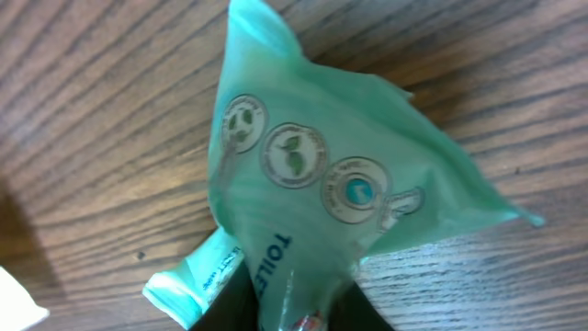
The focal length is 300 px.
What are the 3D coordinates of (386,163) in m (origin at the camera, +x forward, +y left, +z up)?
(0.077, -0.024, 0.000)

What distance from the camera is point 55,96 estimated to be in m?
0.118

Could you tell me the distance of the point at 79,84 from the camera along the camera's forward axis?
114mm

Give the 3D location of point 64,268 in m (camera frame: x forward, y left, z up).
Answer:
(0.158, 0.121, -0.056)

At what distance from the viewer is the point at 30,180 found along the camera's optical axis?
139 mm

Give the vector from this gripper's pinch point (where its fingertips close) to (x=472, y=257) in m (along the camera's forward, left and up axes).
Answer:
(0.010, -0.065, 0.002)

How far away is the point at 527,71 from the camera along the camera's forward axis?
0.082m

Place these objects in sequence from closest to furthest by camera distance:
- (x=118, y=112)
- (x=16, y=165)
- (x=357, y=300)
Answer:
1. (x=357, y=300)
2. (x=118, y=112)
3. (x=16, y=165)

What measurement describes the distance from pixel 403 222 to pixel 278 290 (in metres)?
0.037

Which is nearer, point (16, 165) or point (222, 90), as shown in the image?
point (222, 90)

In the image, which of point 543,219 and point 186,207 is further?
point 186,207

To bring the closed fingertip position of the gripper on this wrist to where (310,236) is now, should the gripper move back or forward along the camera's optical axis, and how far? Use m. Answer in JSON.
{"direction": "back", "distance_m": 0.020}

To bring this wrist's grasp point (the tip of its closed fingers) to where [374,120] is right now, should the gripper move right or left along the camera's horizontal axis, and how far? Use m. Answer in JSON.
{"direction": "right", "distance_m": 0.023}

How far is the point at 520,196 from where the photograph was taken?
0.308 feet

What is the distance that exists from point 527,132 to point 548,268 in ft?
0.165

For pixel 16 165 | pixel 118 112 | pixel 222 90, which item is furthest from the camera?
pixel 16 165

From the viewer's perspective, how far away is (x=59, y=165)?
13.2cm

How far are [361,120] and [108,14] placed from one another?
0.093 meters

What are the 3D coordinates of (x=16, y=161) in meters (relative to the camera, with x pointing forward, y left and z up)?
(0.136, 0.127, 0.001)

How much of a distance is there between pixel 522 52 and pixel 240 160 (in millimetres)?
82

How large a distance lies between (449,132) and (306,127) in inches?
1.86

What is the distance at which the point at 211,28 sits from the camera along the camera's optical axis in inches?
3.77

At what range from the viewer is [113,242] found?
14.2 centimetres

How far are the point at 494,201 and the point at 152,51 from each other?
0.401 feet

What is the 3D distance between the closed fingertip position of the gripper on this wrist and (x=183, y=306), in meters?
0.049

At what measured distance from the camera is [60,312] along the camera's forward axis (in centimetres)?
17.3

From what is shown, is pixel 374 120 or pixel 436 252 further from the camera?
pixel 436 252
